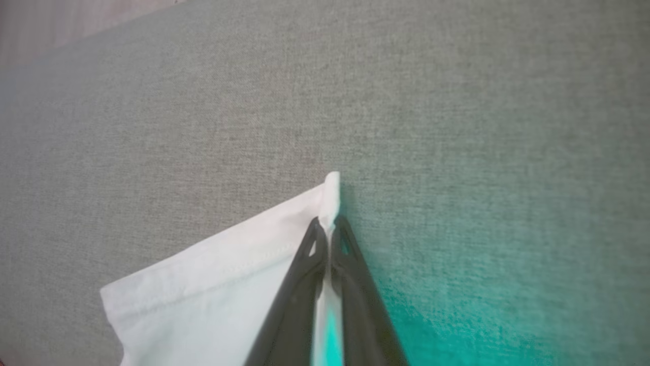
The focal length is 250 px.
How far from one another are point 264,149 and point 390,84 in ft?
0.197

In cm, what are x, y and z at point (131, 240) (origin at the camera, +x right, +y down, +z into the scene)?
(-10.5, 2.0, 13.4)

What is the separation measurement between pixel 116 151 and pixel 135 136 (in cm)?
1.8

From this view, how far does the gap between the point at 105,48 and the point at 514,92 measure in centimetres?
25.1

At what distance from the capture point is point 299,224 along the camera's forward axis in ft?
0.336

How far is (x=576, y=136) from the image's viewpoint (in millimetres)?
78

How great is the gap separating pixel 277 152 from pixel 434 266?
78 millimetres

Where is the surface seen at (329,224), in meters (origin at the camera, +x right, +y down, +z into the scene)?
(0.002, 0.008, 0.093)

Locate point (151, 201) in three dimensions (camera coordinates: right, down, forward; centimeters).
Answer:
(-9.2, -0.1, 13.2)

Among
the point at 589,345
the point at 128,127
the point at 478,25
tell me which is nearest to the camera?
the point at 589,345

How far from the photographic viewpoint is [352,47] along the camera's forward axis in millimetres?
107

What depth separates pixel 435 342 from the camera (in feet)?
0.280

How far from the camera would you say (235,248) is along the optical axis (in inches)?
4.31

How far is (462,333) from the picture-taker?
3.26 inches

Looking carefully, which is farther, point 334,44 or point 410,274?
point 334,44

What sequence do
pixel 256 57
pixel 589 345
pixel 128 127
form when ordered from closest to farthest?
1. pixel 589 345
2. pixel 256 57
3. pixel 128 127

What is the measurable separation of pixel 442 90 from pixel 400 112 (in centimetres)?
1.7

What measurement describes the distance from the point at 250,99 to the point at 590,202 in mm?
137

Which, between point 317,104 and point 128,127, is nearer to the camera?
point 317,104

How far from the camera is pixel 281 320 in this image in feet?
0.201

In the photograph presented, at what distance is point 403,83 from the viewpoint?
0.321 feet

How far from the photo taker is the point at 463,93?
0.090m

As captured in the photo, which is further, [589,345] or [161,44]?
[161,44]
